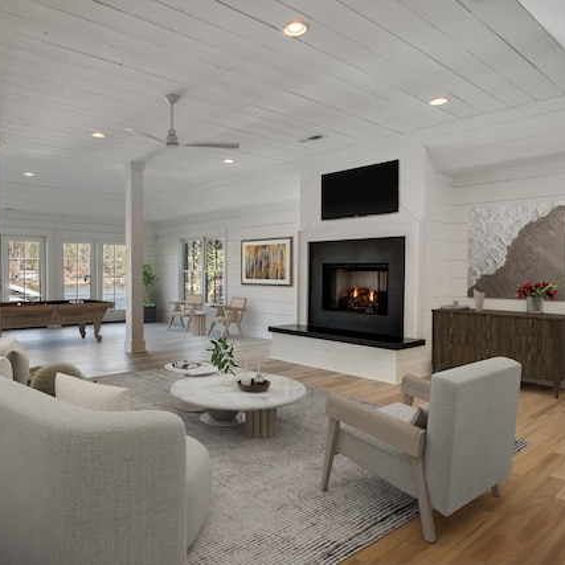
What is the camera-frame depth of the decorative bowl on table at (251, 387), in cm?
370.1
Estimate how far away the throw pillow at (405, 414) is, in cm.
280.3
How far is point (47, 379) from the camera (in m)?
2.94
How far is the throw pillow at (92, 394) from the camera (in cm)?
214.5
